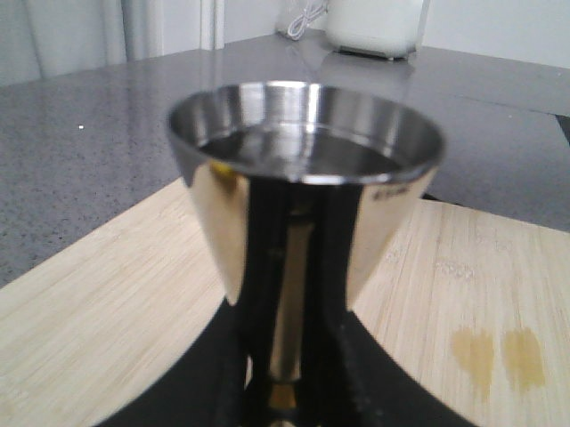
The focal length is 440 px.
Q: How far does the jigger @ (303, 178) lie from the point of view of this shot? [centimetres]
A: 5.7
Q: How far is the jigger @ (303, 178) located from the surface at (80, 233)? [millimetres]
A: 252
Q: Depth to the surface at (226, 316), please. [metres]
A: 0.087
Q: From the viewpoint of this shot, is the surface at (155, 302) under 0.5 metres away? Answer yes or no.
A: yes
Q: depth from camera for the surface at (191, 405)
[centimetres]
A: 6.3
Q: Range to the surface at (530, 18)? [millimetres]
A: 1098
